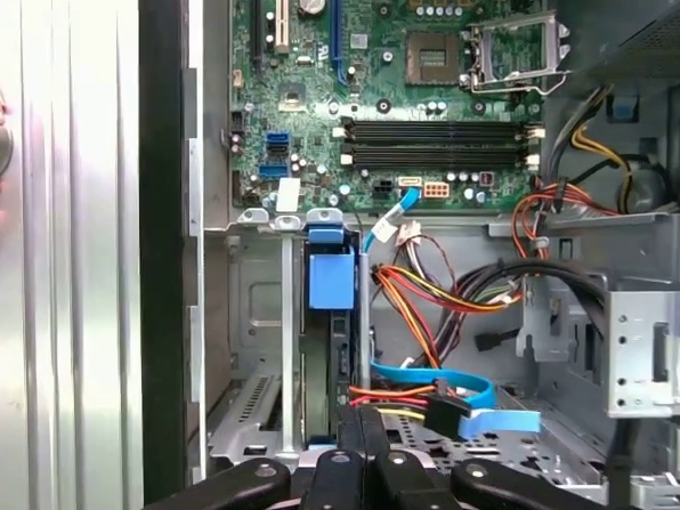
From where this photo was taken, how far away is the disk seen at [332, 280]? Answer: 21.5 cm
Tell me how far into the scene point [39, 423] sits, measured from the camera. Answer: 37.6 cm
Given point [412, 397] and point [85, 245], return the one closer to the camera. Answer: Point [412, 397]
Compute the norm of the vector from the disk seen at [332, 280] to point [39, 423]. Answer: 32.5 cm
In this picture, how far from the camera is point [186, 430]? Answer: 20.4 cm
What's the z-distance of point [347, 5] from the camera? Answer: 35.0 cm
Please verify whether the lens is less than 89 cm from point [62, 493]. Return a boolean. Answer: True
